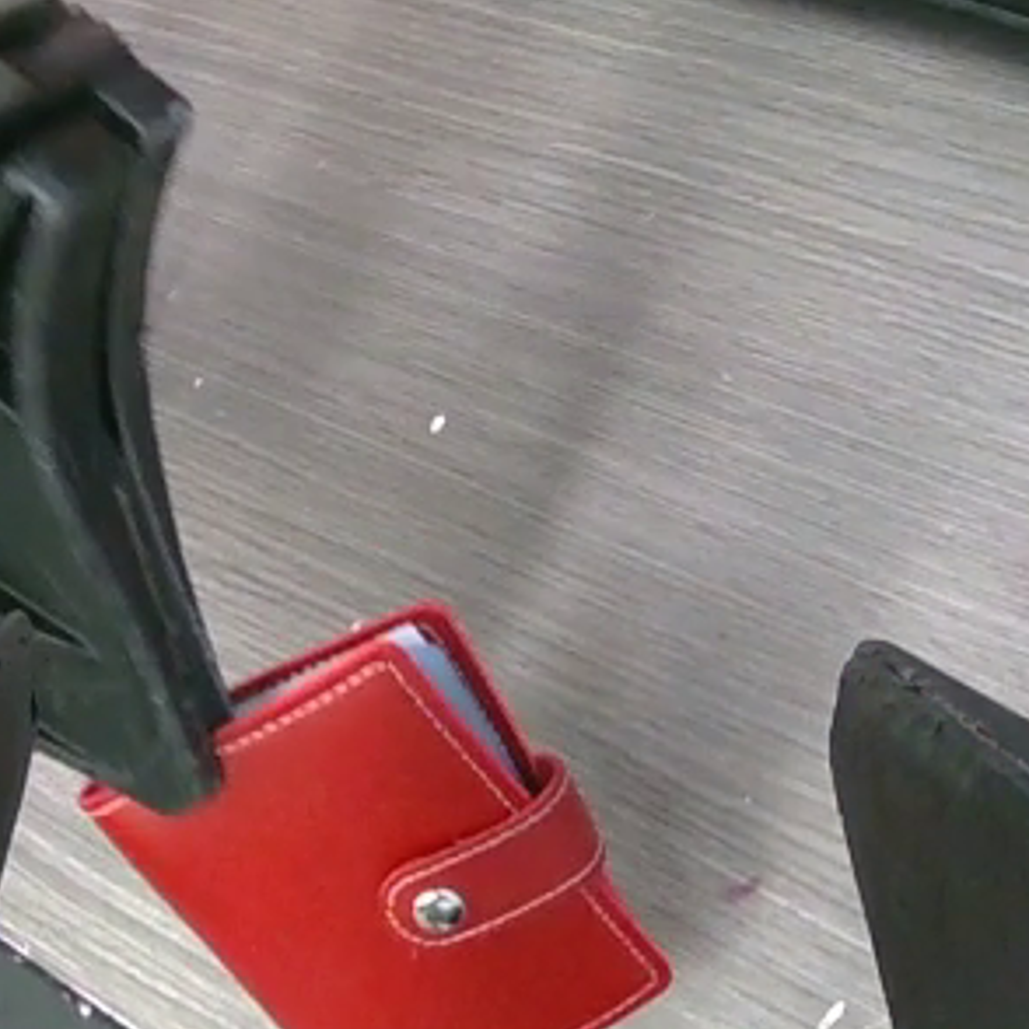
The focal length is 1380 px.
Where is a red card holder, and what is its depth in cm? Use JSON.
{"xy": [400, 887], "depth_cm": 24.6}
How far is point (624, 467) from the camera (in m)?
0.370
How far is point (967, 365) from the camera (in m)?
0.348
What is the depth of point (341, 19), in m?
0.432
